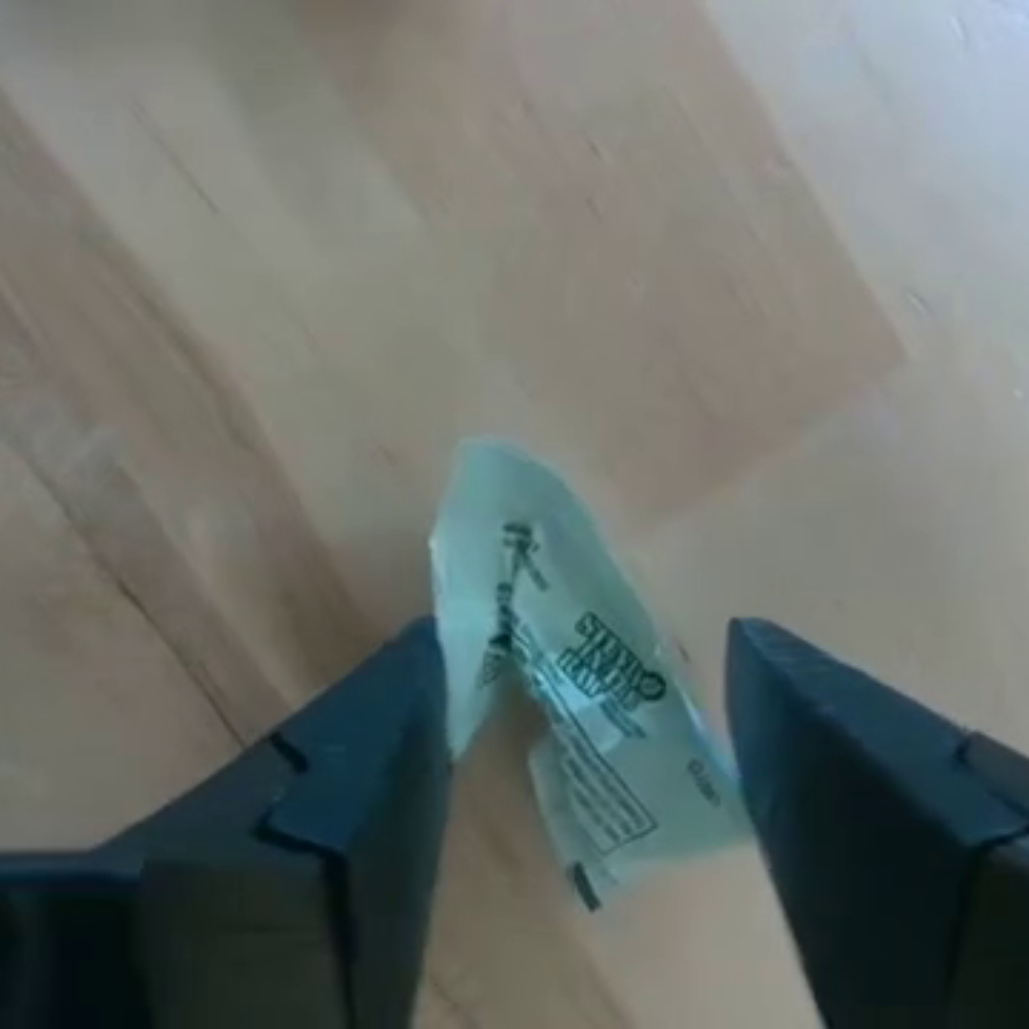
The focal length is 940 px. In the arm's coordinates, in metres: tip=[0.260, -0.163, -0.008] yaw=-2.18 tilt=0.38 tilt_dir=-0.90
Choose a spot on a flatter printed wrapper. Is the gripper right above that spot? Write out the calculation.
Flatter printed wrapper: pixel (538, 610)
Spot straight below the gripper: (611, 670)
Error right in the picture ≈ -0.009 m
Error up in the picture ≈ 0.008 m
Picture right, in the arm's axes = (cos(yaw), sin(yaw)) = (cos(-2.18), sin(-2.18)) = (-0.572, -0.820)
Picture up, in the arm's axes = (-sin(yaw), cos(yaw)) = (0.820, -0.572)
Move = error right * picture right + error up * picture up = -0.009 * (-0.572, -0.820) + 0.008 * (0.820, -0.572) = (0.012, 0.003) m
Target = tip + move = (0.260, -0.163) + (0.012, 0.003) = (0.272, -0.160) m
Length of the move = sqrt(0.012^2 + 0.003^2) = 0.012 m
Lined up (within 0.02 m)? 0.012 < 0.02, so yes
